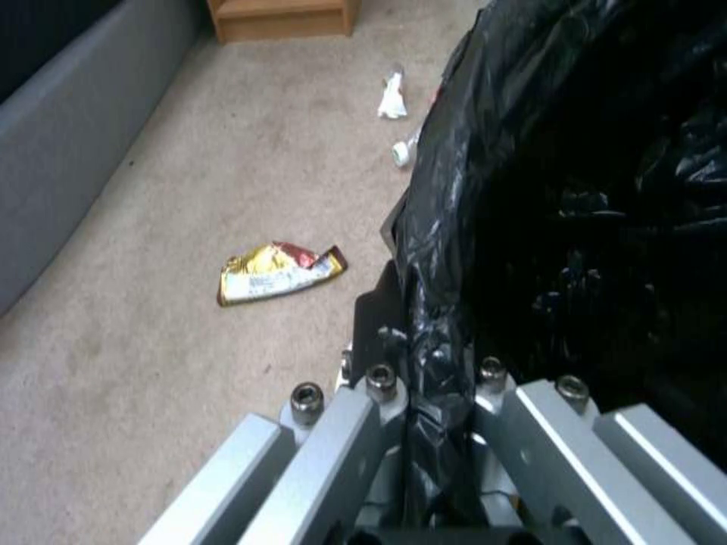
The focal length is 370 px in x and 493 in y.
Say which is more distant from the camera: the point at 297,204 or the point at 223,357. Answer in a sentence.
Ranking the point at 297,204 and the point at 223,357 by depth, the farther comes out as the point at 297,204.
Which one's nearer, the point at 231,291 or the point at 86,207? Answer in a sentence.
Between the point at 231,291 and the point at 86,207, the one more in the foreground is the point at 231,291.
Depth reading at the point at 372,141, in metres? Answer in a sentence.
The distance between the lens and the point at 372,141 is 0.768 m.
Is the camera closer to the point at 459,185 than to the point at 352,232?
Yes
How far is the point at 372,141 from the point at 352,232, in metres? Answer in a sentence.
Measured in 3D, the distance from the point at 372,141 to the point at 352,232 is 0.200 m.
